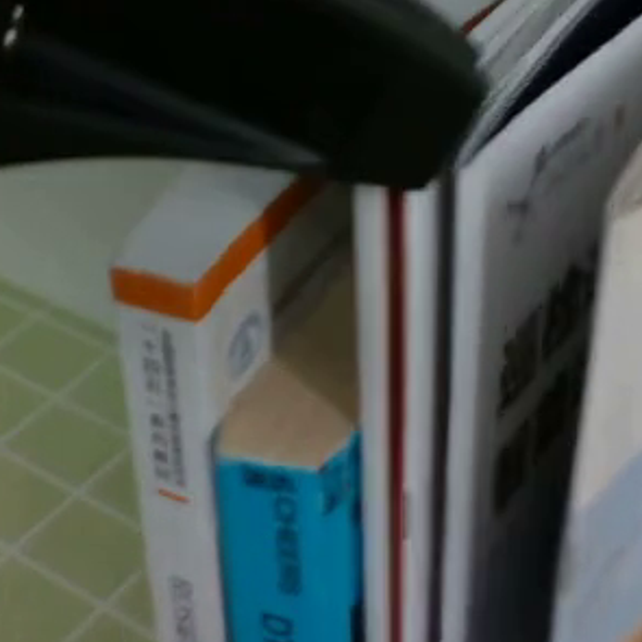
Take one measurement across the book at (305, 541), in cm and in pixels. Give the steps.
Real size ≈ 2.6 cm
Edges: (221, 543), (360, 541)
Size in the image = √((360 − 221)² + (543 − 541)²) = 139 px
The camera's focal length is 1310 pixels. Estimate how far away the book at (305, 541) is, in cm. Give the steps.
Distance from the camera = focal length × real size ÷ size in the image = 1310 × 2.6 ÷ 139 = 24.5 cm
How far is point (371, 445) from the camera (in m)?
0.23
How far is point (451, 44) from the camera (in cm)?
19.2
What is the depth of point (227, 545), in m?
0.24
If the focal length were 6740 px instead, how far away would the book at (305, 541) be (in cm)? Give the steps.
Distance from the camera = focal length × real size ÷ size in the image = 6740 × 2.6 ÷ 139 = 126.1 cm
